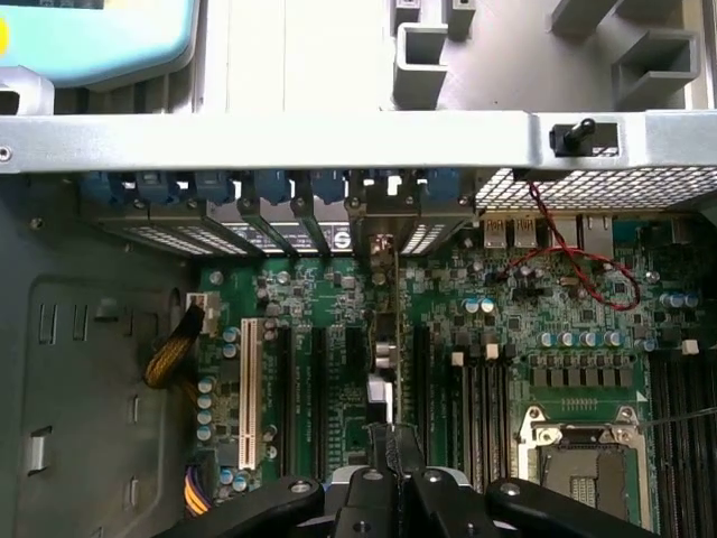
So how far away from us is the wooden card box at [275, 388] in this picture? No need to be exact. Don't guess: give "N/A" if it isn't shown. N/A
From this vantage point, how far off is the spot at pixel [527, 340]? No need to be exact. 0.27 meters.
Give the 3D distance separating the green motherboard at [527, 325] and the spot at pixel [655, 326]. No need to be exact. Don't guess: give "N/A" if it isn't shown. About 0.08 meters apart.
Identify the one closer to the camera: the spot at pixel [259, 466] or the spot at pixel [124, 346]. The spot at pixel [124, 346] is closer.
